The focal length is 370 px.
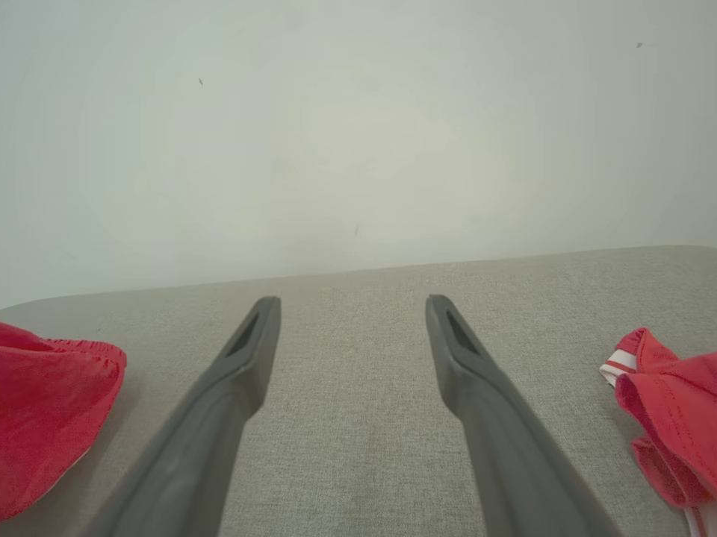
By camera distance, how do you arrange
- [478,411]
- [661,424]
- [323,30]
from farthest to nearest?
1. [323,30]
2. [661,424]
3. [478,411]

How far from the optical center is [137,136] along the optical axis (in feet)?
1.768

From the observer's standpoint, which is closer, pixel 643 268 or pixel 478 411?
pixel 478 411

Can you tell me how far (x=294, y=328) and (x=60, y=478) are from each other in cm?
18.5

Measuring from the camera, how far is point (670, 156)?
1.460 ft

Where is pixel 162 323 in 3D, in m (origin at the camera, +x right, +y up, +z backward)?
(-0.202, -0.057, -0.381)

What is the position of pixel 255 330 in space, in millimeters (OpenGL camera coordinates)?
(-26, -16, -93)

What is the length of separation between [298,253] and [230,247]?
0.375 feet

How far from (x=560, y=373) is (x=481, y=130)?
1.102ft

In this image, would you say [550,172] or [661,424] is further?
[550,172]

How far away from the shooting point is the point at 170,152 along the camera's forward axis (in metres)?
0.543

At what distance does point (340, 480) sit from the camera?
0.658 ft

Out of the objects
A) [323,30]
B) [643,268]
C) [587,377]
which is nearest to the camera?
[587,377]

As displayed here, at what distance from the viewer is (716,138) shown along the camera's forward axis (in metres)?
0.427

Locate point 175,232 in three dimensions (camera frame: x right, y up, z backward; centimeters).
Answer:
(-30.2, 5.9, -60.7)

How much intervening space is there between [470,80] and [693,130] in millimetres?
279

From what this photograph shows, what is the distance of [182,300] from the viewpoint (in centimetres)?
43.0

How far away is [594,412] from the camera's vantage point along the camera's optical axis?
21.1cm

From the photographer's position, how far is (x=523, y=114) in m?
0.451

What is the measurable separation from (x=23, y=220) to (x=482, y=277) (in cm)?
77.7

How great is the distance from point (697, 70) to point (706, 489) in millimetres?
476

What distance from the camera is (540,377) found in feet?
0.786
